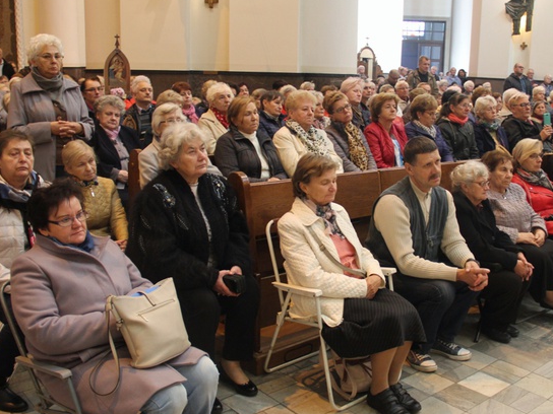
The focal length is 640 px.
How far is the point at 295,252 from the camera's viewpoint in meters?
3.35

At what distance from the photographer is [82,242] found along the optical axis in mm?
2654

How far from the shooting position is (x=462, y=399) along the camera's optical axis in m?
3.43

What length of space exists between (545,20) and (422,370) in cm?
1333

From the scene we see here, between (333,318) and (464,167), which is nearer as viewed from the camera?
(333,318)

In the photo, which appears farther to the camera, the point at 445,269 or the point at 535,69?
the point at 535,69

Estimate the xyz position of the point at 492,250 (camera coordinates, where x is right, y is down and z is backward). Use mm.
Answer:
(1439, 288, -4155)

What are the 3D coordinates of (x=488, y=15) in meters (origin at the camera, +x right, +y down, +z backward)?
(5.14, -4.65, -15.24)

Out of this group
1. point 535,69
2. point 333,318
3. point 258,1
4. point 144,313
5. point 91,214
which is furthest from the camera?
point 535,69

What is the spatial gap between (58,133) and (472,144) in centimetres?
378

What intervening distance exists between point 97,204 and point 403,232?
183 cm

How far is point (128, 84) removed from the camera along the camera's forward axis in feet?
32.0

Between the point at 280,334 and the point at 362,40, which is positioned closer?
the point at 280,334

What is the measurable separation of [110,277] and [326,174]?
4.18 ft

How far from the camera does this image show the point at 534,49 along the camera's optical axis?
14931mm

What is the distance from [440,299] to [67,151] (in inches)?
91.9

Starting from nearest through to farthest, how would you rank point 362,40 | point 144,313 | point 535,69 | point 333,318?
point 144,313, point 333,318, point 535,69, point 362,40

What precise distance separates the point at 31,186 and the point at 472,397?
2.65 metres

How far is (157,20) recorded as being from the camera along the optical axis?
10.3 metres

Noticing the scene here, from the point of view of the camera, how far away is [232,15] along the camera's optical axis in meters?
10.1

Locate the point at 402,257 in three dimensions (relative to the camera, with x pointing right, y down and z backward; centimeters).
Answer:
(74, 30, -372)

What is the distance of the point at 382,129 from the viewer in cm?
559

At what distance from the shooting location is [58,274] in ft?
8.31
